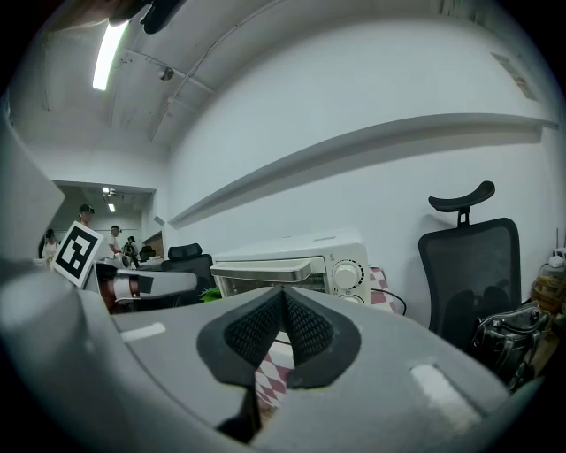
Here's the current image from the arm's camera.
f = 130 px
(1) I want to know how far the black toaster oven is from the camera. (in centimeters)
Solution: No black toaster oven in view.
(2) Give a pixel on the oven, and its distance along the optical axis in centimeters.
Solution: (301, 265), 22.1 cm
